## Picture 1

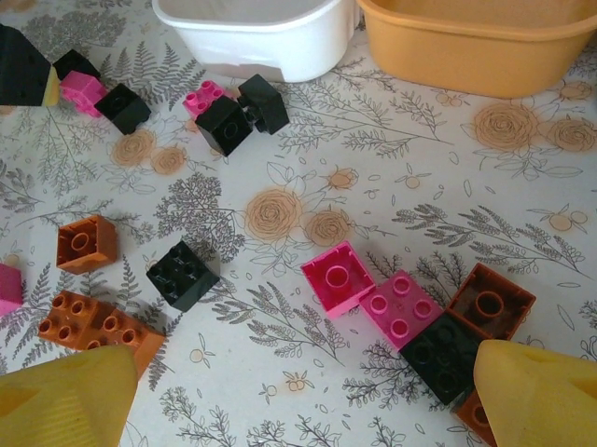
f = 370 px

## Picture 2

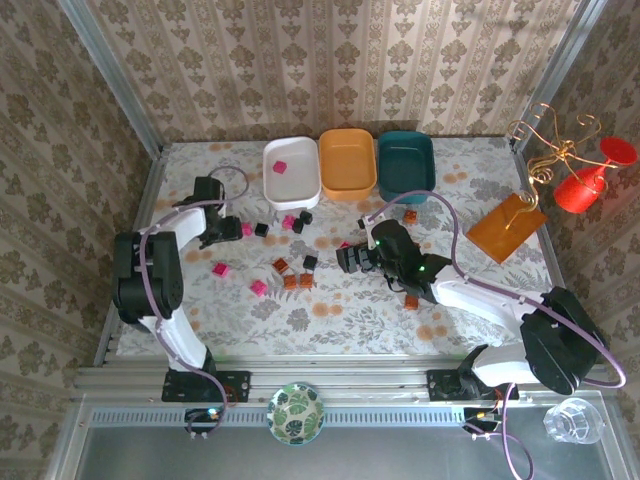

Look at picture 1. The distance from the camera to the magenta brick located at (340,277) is 20.6 cm.
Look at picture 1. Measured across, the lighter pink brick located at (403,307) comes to 3.1 cm.
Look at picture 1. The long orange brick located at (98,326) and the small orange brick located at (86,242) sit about 6.3 cm from each other.
